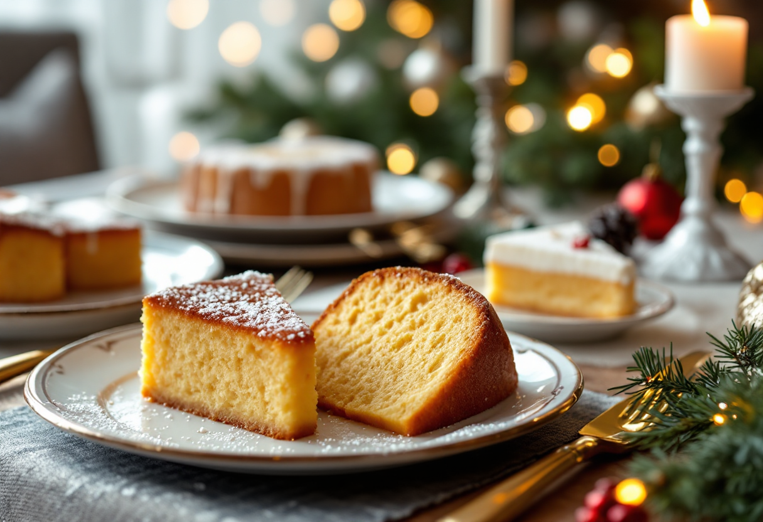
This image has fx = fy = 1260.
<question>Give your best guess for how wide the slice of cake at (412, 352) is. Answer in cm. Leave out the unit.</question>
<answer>7.4</answer>
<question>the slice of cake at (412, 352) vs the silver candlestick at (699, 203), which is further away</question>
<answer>silver candlestick</answer>
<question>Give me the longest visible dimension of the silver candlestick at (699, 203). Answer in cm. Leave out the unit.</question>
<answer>12.4</answer>
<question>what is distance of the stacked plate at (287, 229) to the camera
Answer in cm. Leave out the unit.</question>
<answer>84.4</answer>
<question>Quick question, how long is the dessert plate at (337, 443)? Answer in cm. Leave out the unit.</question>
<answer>23.0</answer>
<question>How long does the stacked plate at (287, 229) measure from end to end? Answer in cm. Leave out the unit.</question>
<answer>23.0</answer>
